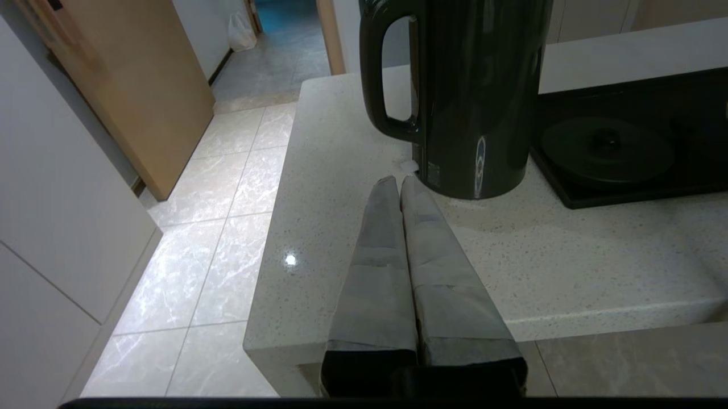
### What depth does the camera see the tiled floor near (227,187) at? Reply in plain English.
It's about 210cm away.

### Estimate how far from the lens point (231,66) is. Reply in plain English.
Looks like 374cm.

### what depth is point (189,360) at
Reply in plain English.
131cm, roughly.

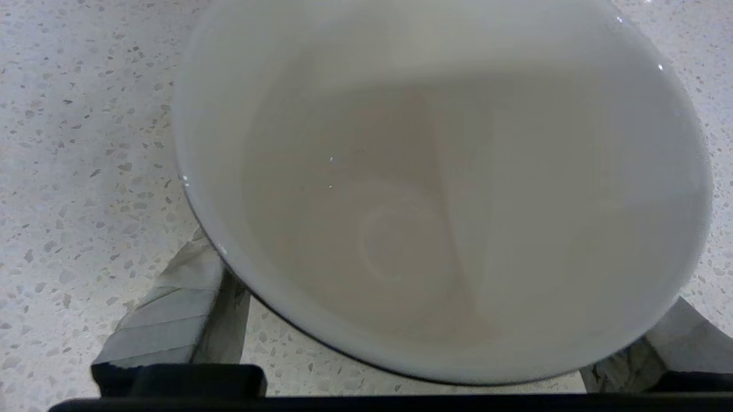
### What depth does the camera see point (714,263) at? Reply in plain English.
It's about 17cm away.

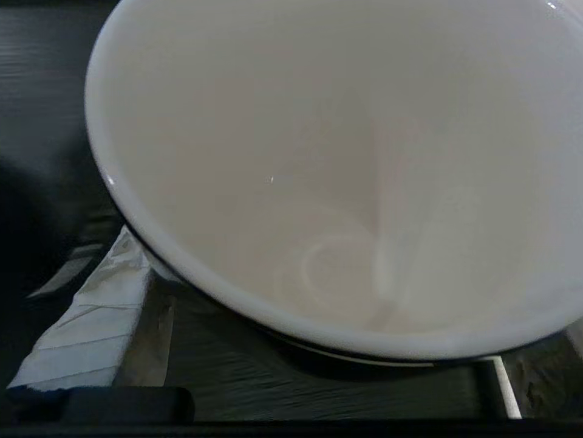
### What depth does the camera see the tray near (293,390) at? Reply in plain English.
It's about 15cm away.

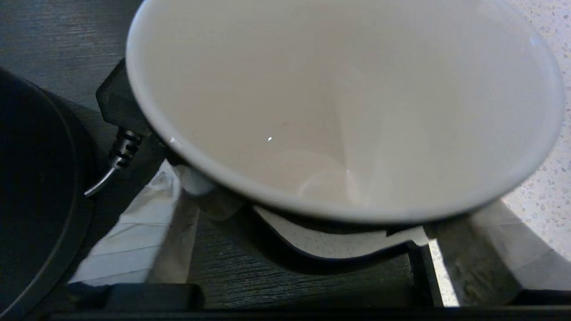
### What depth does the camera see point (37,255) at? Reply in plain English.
It's about 12cm away.

